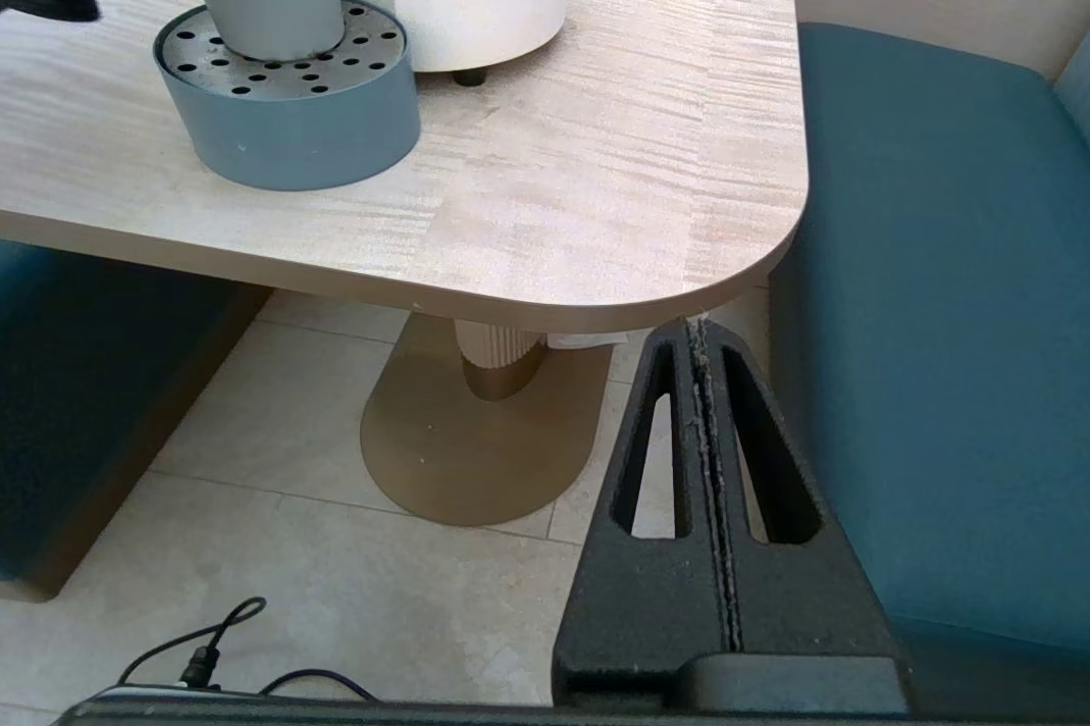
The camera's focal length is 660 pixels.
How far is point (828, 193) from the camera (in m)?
0.935
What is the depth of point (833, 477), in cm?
67.1
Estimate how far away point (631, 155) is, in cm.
39.6
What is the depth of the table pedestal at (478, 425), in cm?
111.5
